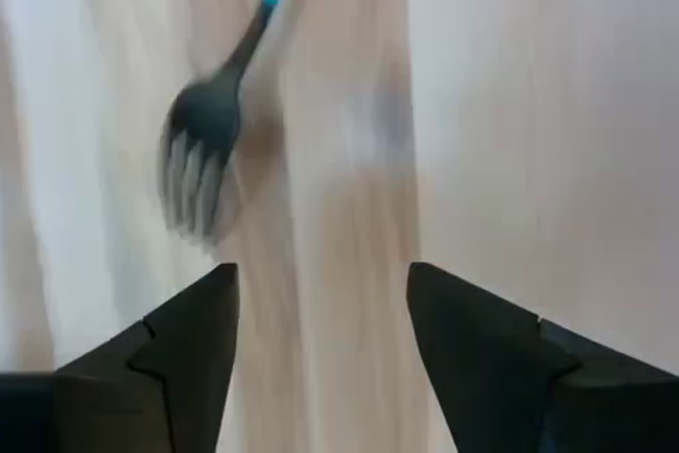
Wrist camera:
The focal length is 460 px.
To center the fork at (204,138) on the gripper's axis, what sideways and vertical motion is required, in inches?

1.5 inches left and 0.9 inches up.

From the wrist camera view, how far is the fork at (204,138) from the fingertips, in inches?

Approximately 3.1 inches.

